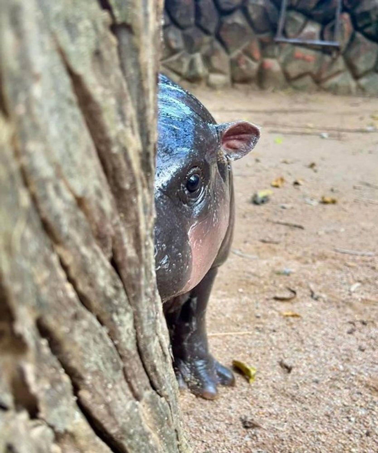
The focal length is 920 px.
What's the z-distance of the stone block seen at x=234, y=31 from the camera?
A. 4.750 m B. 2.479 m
A

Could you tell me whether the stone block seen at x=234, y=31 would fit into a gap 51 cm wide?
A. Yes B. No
A

